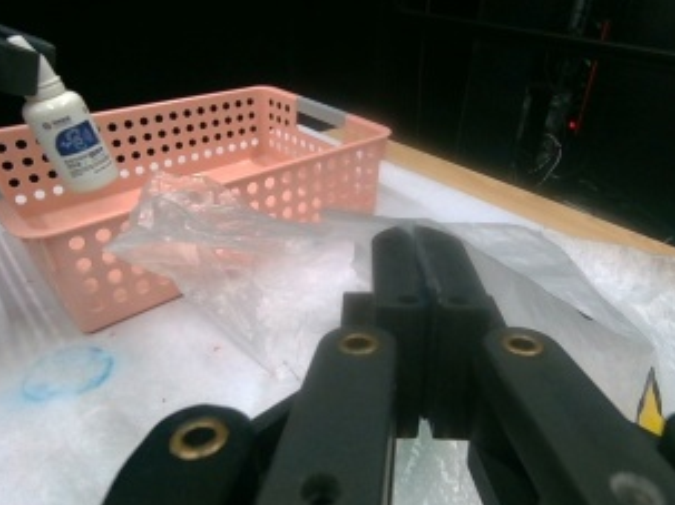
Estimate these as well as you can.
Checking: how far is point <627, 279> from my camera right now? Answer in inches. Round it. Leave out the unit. 13
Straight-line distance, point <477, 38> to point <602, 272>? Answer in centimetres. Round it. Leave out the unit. 102
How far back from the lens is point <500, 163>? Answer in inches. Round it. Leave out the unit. 68
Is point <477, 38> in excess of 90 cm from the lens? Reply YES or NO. YES
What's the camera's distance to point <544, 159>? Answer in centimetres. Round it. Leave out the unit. 190
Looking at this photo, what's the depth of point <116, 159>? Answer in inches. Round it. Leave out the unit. 20
